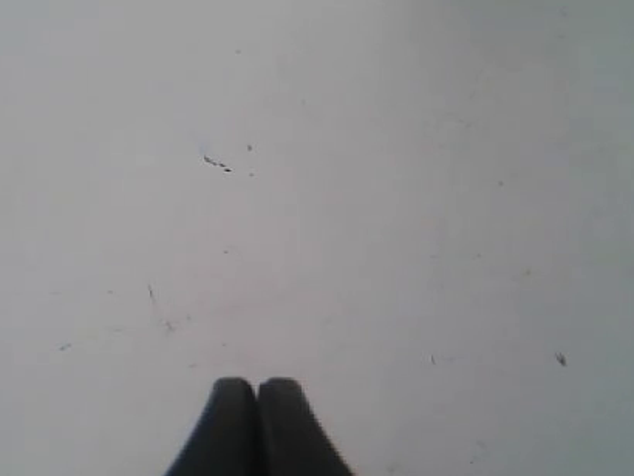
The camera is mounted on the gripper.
So how far away from us is the spot at (x=129, y=218) in this picture in metres? Roughly is fine.
0.29
Please tell me the depth of the spot at (x=597, y=241) as seen from the camera. Answer in metres. Roughly is fine.
0.29
Compute the norm of the vector from the spot at (x=384, y=135) to the spot at (x=356, y=243). Answer in metres. Roughly is fine.
0.06
How far does the spot at (x=543, y=319) lie from the point of view of this shot in metres? Roughly is fine.
0.27
Hey, which is nearer the camera, the spot at (x=526, y=363) or the spot at (x=384, y=135)?
spot at (x=526, y=363)
